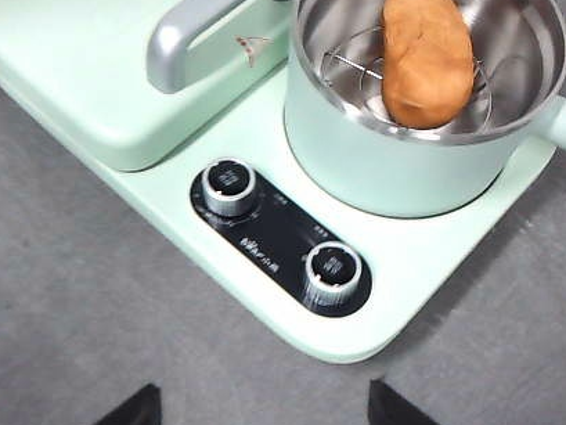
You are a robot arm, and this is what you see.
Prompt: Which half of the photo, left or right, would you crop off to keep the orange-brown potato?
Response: left

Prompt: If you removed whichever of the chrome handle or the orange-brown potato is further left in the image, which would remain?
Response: the orange-brown potato

